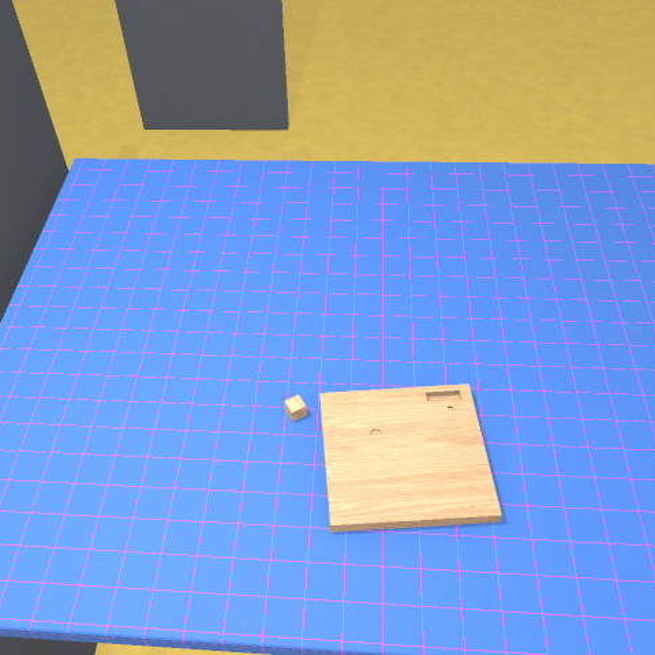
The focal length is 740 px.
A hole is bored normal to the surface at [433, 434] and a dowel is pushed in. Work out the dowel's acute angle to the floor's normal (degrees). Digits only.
0
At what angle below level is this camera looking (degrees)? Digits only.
49
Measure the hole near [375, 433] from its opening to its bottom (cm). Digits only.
0.4
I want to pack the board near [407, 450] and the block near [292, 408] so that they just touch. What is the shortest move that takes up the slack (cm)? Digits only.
2.0
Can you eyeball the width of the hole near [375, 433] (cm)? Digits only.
1.6
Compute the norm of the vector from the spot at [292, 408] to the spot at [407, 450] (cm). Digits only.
16.4
